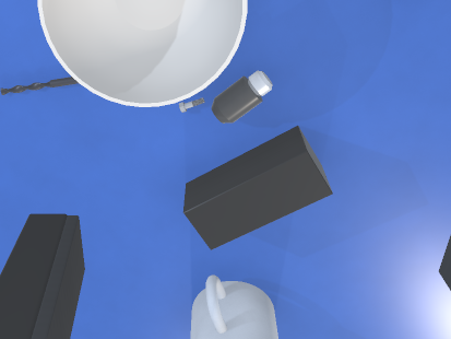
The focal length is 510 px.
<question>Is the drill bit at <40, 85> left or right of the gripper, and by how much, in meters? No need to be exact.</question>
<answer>left: 0.13 meters</answer>
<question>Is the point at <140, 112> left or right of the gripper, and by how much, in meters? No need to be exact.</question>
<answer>left: 0.05 meters</answer>
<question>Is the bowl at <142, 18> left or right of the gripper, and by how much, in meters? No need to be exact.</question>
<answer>left: 0.04 meters</answer>
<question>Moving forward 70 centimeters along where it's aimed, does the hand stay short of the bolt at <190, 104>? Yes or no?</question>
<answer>no</answer>
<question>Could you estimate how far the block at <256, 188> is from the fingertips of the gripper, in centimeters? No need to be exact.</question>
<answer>about 31 centimeters</answer>
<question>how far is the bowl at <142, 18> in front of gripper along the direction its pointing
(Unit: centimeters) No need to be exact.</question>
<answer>about 32 centimeters</answer>
